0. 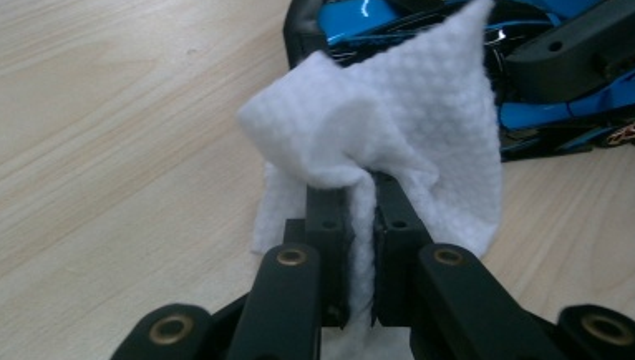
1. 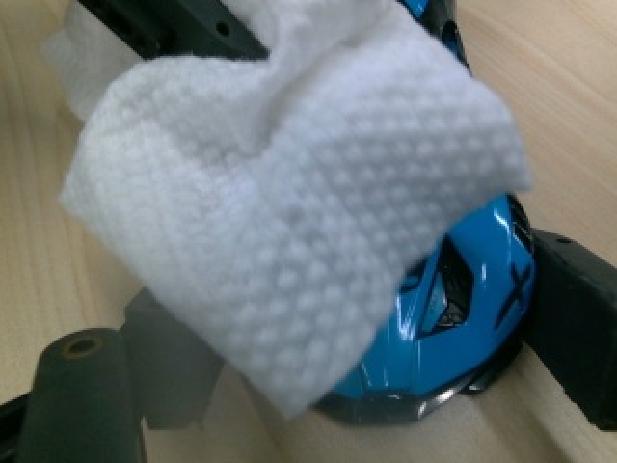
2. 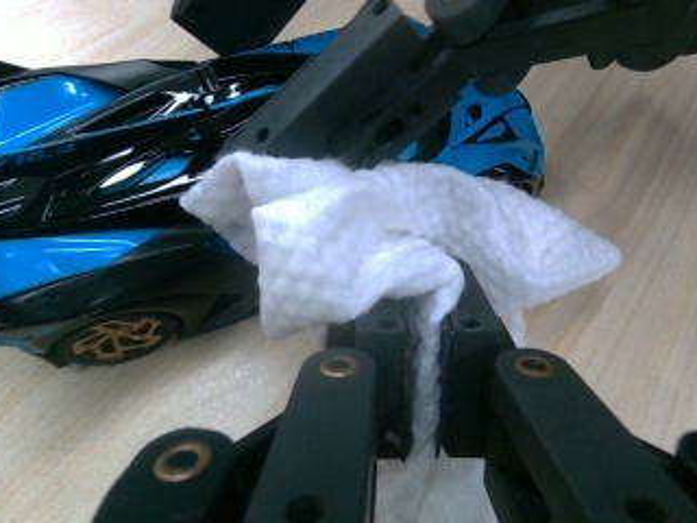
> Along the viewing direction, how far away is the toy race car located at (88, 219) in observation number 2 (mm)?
Roughly 89 millimetres
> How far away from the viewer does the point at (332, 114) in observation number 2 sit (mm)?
Roughly 76 millimetres
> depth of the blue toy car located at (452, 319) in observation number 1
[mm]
Roughly 86 millimetres
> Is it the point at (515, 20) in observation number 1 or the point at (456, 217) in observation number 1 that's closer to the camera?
The point at (456, 217) in observation number 1
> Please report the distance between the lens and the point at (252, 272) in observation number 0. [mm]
Roughly 104 millimetres
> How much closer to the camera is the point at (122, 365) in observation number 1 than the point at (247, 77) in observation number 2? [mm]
45 millimetres
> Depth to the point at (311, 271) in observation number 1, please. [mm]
Roughly 72 millimetres
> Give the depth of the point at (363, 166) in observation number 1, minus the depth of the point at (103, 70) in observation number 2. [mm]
-33 millimetres
